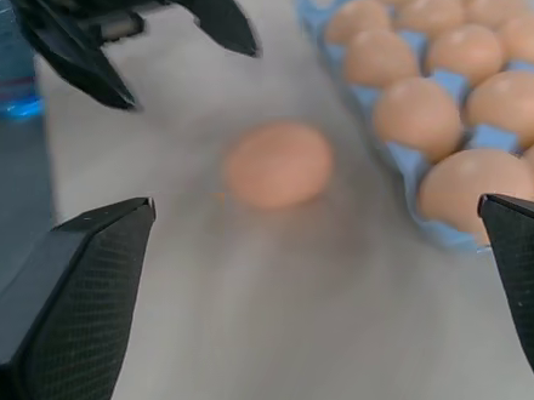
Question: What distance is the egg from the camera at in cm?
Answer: 20.9cm

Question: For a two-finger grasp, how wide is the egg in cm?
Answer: 5.1cm

